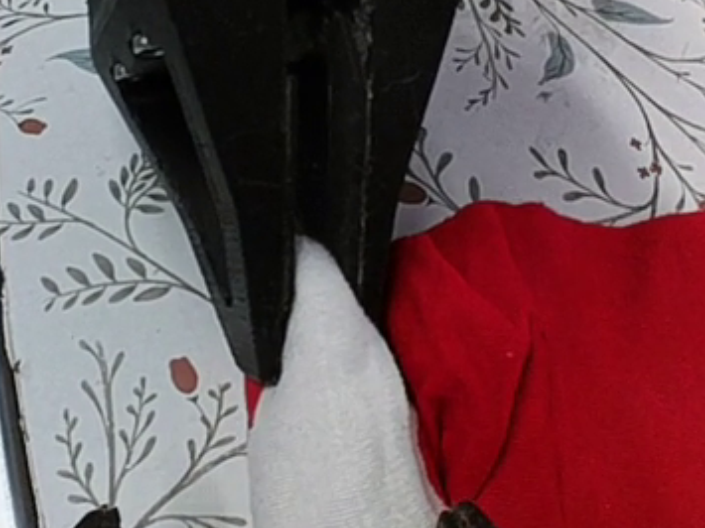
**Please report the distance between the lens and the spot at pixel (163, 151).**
0.127 metres

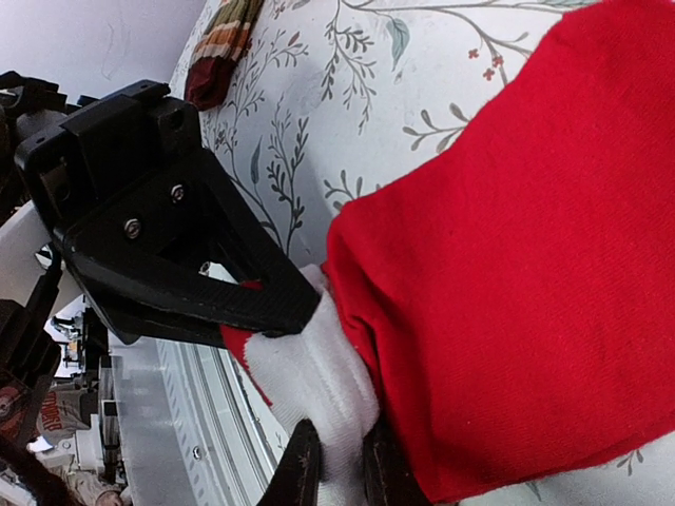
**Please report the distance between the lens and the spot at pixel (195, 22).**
0.510 metres

